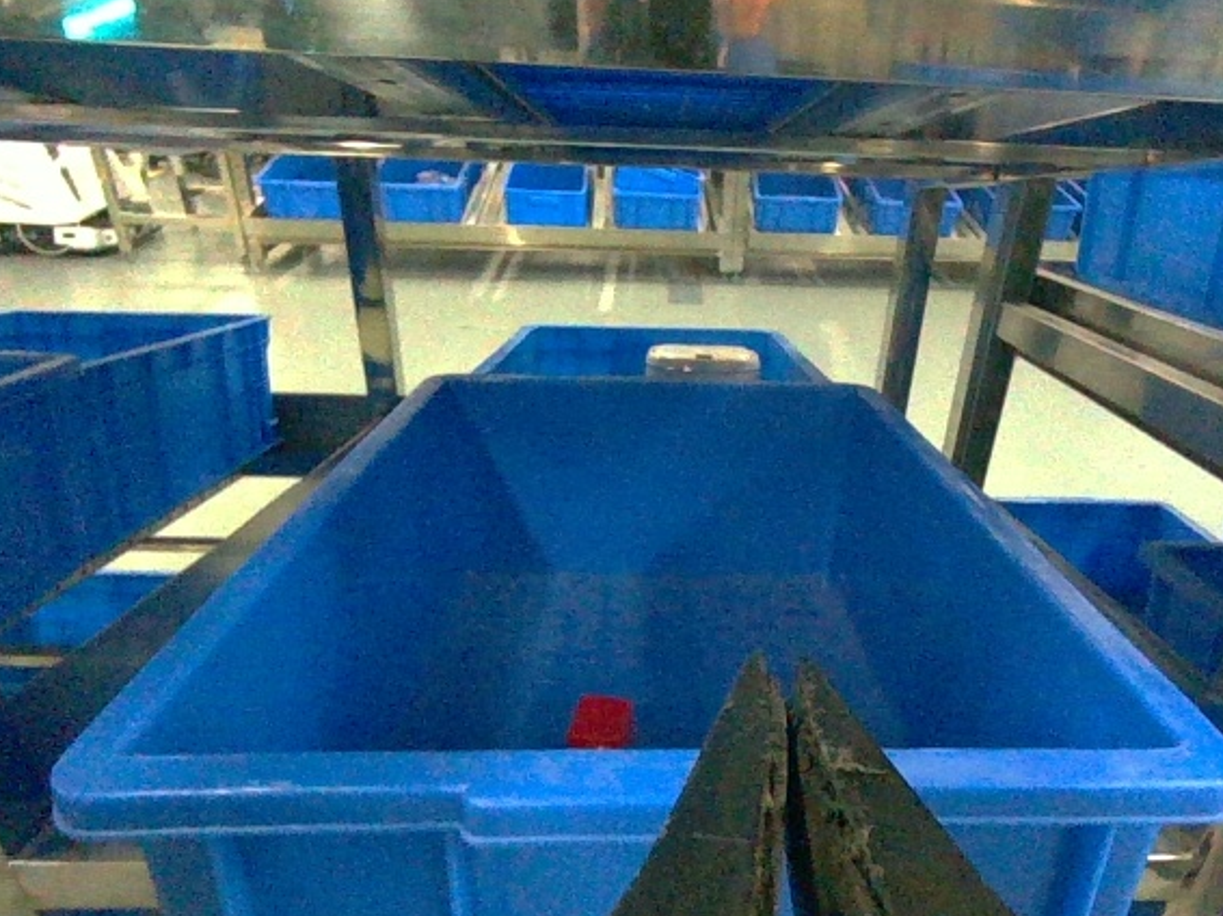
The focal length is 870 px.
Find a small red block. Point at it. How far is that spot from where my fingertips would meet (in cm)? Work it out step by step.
Where the fingertips would meet: pixel (778, 679), depth ≈ 10.1 cm
Small red block: pixel (601, 722), depth ≈ 49.0 cm
Forward = object depth - fingertip depth = 49.0 - 10.1 = 38.9 cm
Right of the fingertips ≈ -6.6 cm
Down from the fingertips ≈ 11.3 cm
Straight-line distance = √(forward² + right² + down²) = √(38.9² + (-6.6)² + 11.3²) = 41.0 cm
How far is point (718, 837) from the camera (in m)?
0.071
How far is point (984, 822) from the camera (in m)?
0.254
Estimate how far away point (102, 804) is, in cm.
23.0
